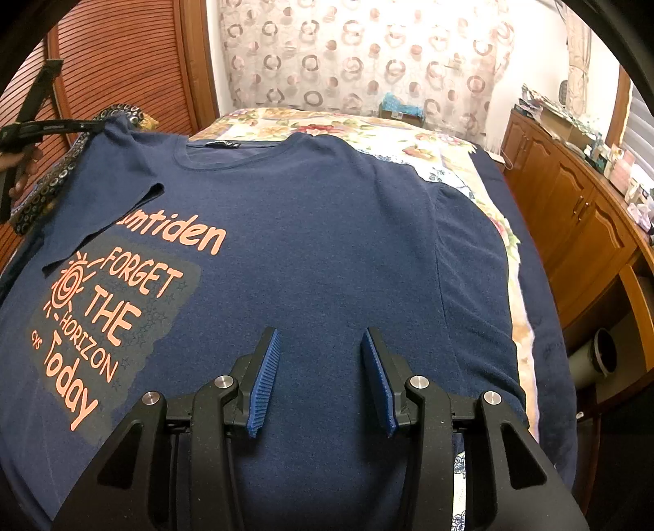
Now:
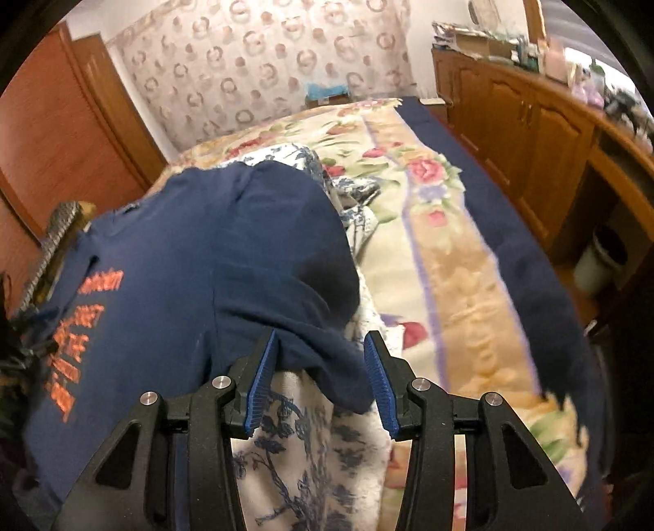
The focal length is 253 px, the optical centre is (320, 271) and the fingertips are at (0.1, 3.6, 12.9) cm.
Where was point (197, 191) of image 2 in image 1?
[349, 173]
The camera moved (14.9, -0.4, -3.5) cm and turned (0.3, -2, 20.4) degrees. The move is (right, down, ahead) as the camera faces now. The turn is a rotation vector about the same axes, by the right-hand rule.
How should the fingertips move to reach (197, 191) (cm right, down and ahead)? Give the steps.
Match in image 1: (349, 173)
Lens distortion: too large to triangulate
Estimated depth ≈ 26.0 cm
Right of the camera ≈ -14.3 cm
Down from the camera ≈ -9.3 cm
From the fingertips = (right, down, depth) - fingertips = (-14.3, -9.3, 26.0) - (0.1, 3.6, 12.9) = (-14.4, -12.9, 13.1) cm
Between the fingers? no
